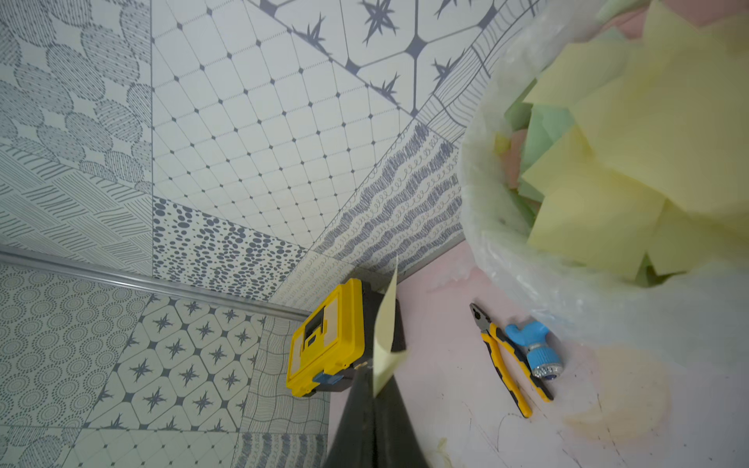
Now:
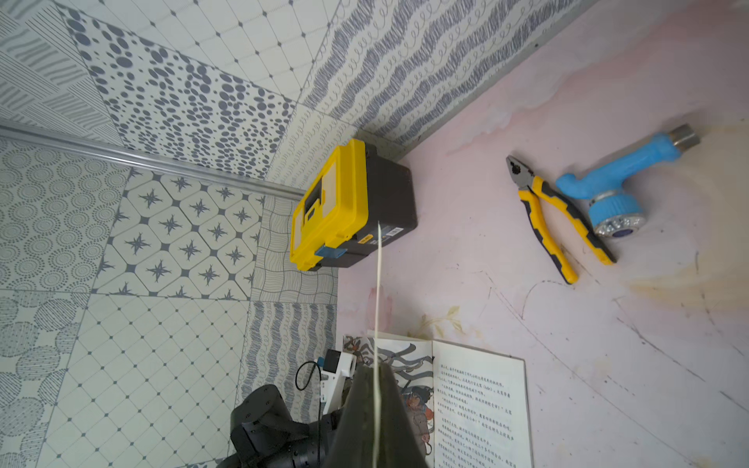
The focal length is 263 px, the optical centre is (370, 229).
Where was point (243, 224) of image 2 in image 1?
[243, 345]
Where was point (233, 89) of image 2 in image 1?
[261, 241]
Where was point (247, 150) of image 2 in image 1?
[259, 280]
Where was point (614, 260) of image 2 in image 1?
[551, 398]
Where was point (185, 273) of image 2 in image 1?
[180, 401]
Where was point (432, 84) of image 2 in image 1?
[412, 241]
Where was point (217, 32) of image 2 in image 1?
[260, 212]
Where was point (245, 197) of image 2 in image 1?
[247, 318]
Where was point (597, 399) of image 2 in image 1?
out of view
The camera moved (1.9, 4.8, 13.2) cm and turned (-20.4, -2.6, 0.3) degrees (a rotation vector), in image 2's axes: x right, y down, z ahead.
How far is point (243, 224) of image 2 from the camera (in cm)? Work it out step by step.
In image 1: (243, 345)
Lens distortion: small, but non-square pixels can throw off triangulation
Estimated depth ≈ 80.1 cm
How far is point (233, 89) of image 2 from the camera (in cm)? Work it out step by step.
In image 1: (261, 241)
Lens distortion: small, but non-square pixels can throw off triangulation
Estimated depth ≈ 49.8 cm
